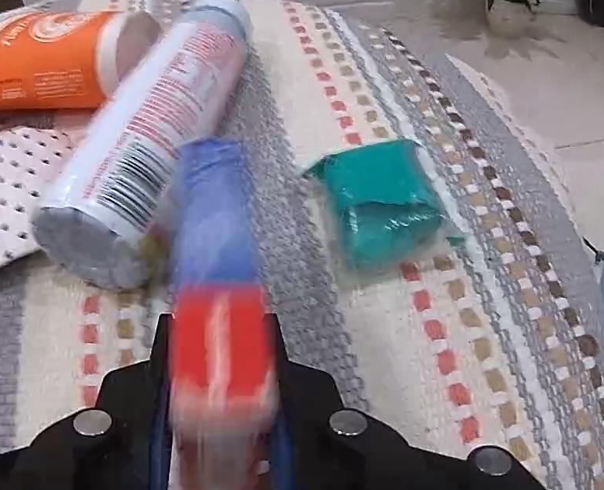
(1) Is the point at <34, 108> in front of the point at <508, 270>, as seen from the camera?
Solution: nope
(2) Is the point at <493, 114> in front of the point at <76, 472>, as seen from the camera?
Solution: nope
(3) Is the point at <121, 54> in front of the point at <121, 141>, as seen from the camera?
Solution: nope
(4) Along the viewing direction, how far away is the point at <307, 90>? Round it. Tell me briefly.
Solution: 0.25 m or so.
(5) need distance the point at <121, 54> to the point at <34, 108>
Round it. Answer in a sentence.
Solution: It comes to 0.07 m.
